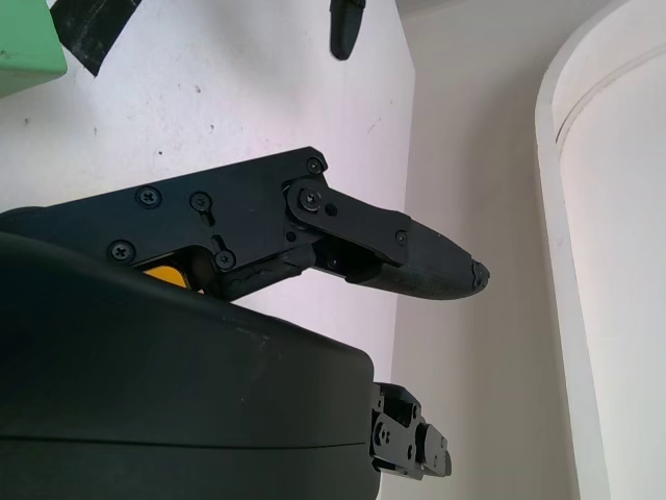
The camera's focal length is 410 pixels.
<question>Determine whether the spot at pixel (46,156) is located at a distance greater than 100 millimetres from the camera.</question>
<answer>Yes.</answer>
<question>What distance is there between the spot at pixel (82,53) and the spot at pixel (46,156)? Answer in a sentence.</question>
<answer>The straight-line distance between the spot at pixel (82,53) and the spot at pixel (46,156) is 58 millimetres.</answer>
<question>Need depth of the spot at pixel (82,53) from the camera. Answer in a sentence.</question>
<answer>In camera coordinates, the spot at pixel (82,53) has a depth of 202 millimetres.</answer>
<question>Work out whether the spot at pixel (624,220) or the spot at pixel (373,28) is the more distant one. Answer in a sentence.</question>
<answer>Of the spot at pixel (624,220) and the spot at pixel (373,28), the one with the larger depth is the spot at pixel (624,220).</answer>
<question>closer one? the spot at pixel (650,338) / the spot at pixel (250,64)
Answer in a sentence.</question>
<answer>Looking at the spot at pixel (650,338) and the spot at pixel (250,64), what sits nearer the lens is the spot at pixel (250,64).</answer>
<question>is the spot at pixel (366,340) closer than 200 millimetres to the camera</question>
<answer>No.</answer>
